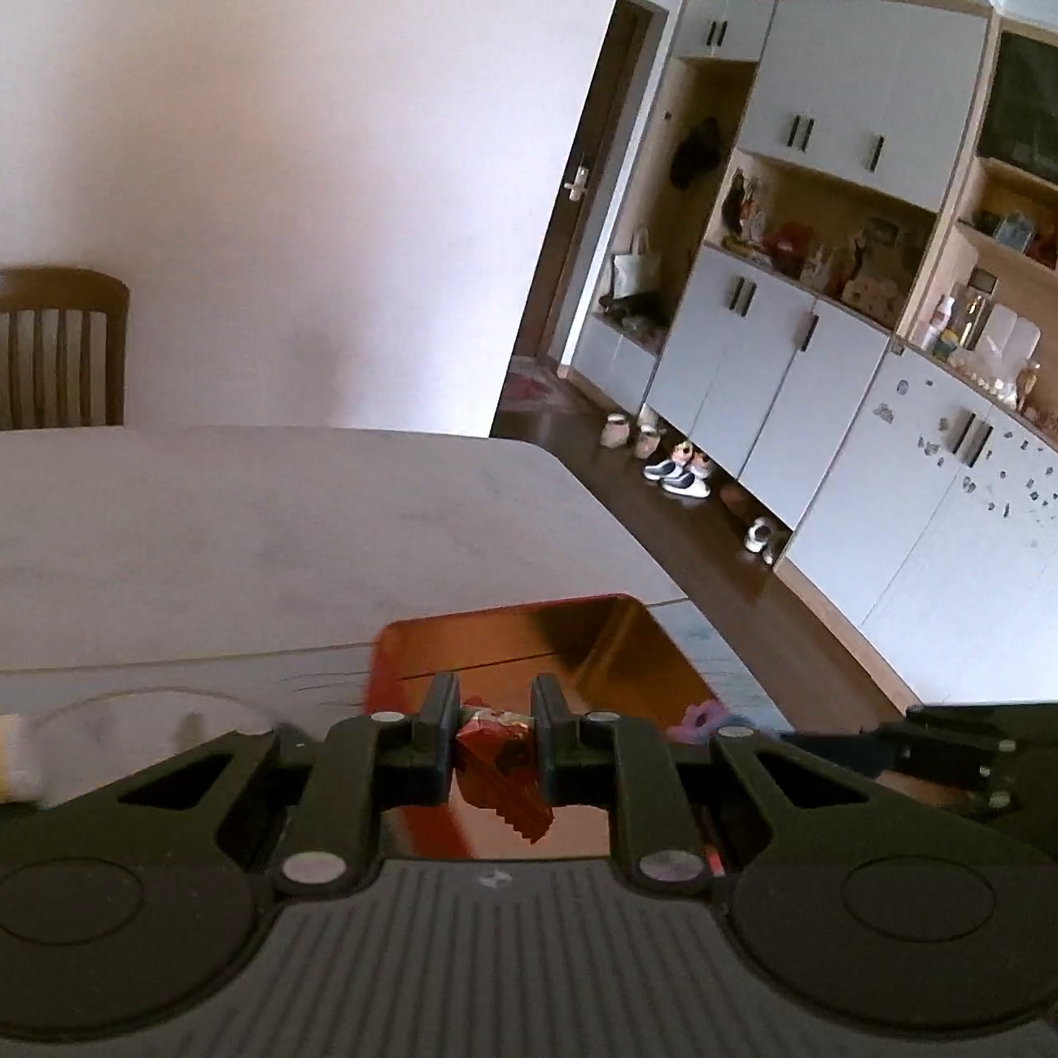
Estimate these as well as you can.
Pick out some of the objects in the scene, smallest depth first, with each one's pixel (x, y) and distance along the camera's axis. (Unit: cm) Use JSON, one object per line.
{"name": "round plate", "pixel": [85, 746], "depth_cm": 26.6}
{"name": "orange storage box", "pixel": [609, 653], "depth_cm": 42.0}
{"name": "white cabinet", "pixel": [899, 457], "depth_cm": 160.2}
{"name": "white cabinet", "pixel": [835, 363], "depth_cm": 177.4}
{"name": "white cabinet", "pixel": [775, 313], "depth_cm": 197.8}
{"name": "brown door", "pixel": [623, 42], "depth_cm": 220.5}
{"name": "white cabinet", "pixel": [694, 349], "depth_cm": 236.1}
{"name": "white shoe", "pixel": [690, 484], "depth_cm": 242.6}
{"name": "white shoe", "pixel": [675, 466], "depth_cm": 247.7}
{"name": "white cabinet", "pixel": [622, 370], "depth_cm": 280.2}
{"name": "white tote bag", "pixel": [638, 271], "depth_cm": 281.4}

